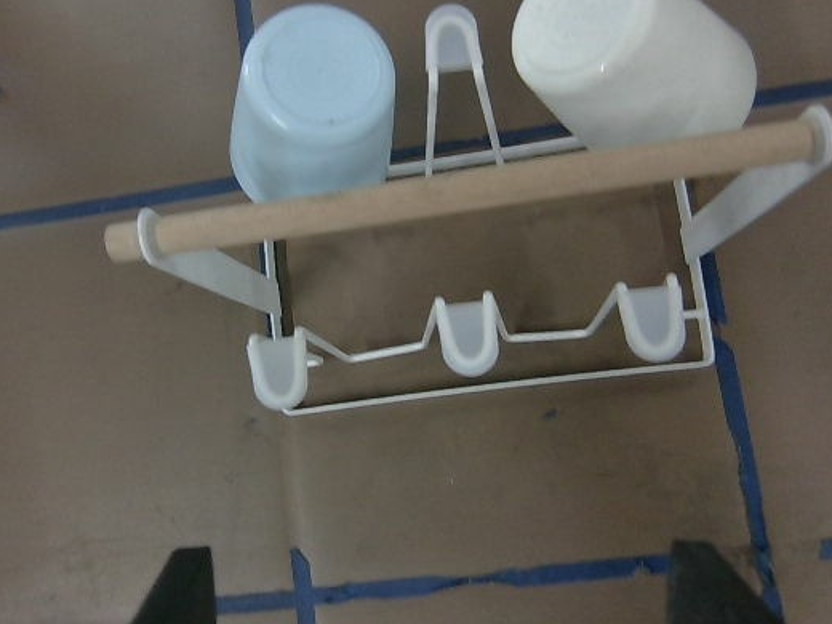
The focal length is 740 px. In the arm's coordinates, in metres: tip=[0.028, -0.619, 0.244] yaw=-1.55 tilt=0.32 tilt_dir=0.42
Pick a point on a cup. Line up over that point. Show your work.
Cup: at (626, 56)
Where the gripper would land: (466, 482)
Error right in the image ≈ 0.067 m
Error up in the image ≈ 0.158 m
Image right, in the arm's axes = (cos(yaw), sin(yaw)) = (cos(-1.55), sin(-1.55)) = (0.021, -1.000)
Image up, in the arm's axes = (-sin(yaw), cos(yaw)) = (1.000, 0.021)
Move = error right × image right + error up × image up = 0.067 × (0.021, -1.000) + 0.158 × (1.000, 0.021) = (0.159, -0.064) m
Target = tip + move = (0.028, -0.619) + (0.159, -0.064) = (0.187, -0.683) m
Length of the move = √(0.159² + (-0.064)²) = 0.171 m
Lined up already (within 0.02 m)? 0.171 ≥ 0.02, so no
